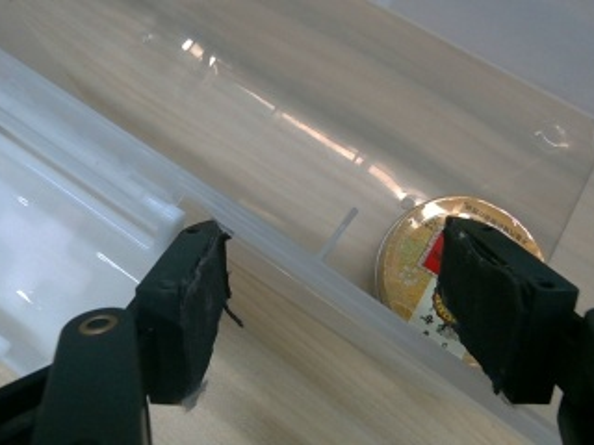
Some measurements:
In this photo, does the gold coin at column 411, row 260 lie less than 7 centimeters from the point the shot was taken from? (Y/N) N.
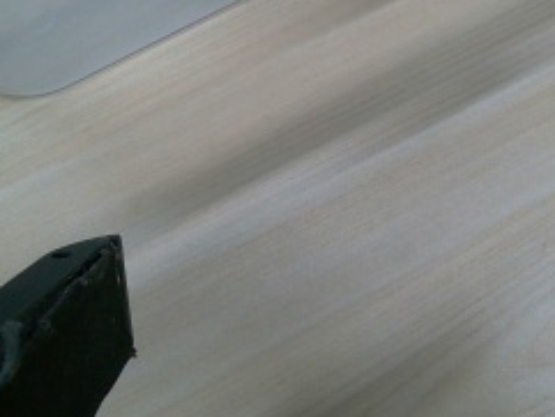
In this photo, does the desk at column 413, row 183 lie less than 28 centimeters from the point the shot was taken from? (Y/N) Y.
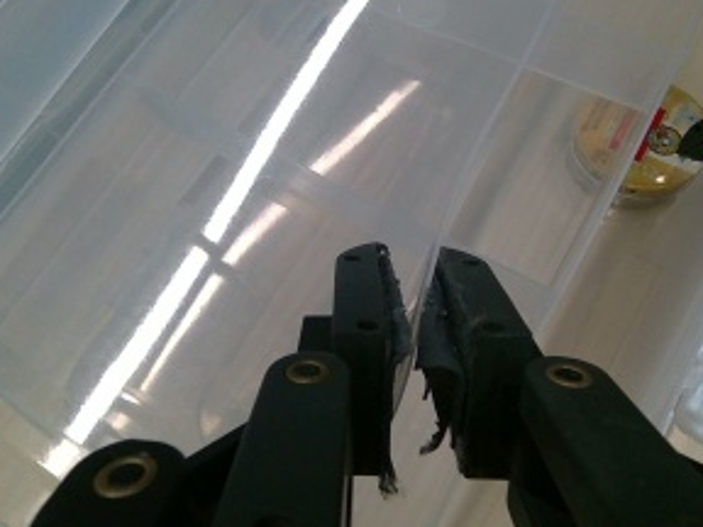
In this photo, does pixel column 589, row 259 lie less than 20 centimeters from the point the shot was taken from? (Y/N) N.
